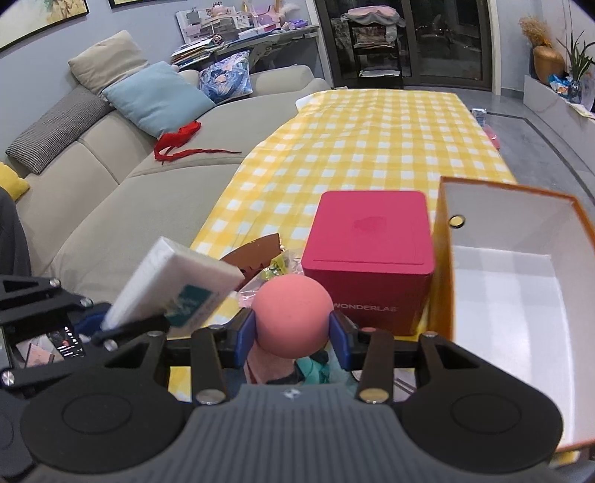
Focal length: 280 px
Query: From where the camera is, is the red ribbon at [179, 139] the more distant one compared to the open orange box at [513, 282]?
Result: yes
Query: Tell me which of the red box at [368, 256] and the point at [456, 55] sits nearer to the lens.
Result: the red box at [368, 256]
Query: Going by depth from the camera, is the pink foam ball at [294, 316] the nearer one relative to the brown card at [253, 253]?
Result: yes
Query: Depth ordering question: the point at [95, 428] in front of the beige sofa at [123, 186] relative to the camera?
Result: yes
Query: What's the depth to the point at [317, 276]? Round it.
Result: 24 cm
Query: Report the depth value at the point at [516, 300]. Round it.
Result: 26 cm
